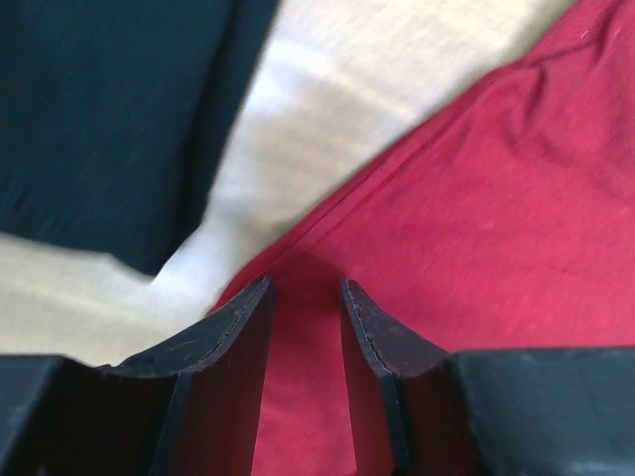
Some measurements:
What's the depth to point [214, 229] (mm)? ~143 millimeters
What's the straight distance from point [487, 224] over to point [314, 49] (mm)? ~89 millimeters
Tell me how far into the scene point [487, 224] sits, measured from the camera. Report lengths in mm. ~146 millimeters
